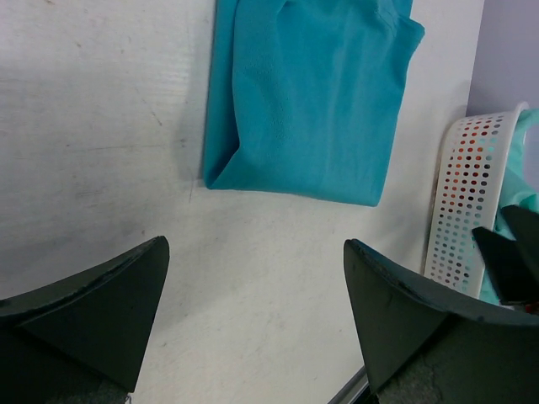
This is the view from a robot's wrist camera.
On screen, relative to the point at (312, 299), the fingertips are higher.
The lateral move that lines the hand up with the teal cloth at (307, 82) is 3.1 cm right.
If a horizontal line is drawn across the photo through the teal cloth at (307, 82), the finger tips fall below it.
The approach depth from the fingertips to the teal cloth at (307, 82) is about 13.0 cm.
